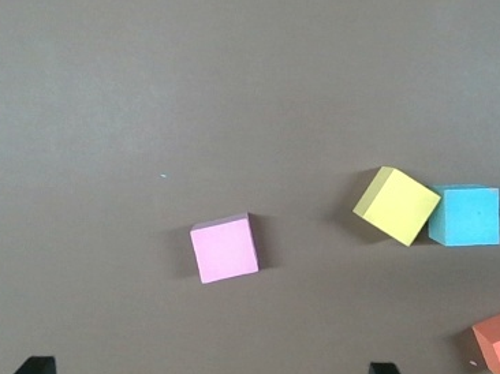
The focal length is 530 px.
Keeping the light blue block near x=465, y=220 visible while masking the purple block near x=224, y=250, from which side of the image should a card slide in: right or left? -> Left
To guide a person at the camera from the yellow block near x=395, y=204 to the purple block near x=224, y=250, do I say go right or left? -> Left
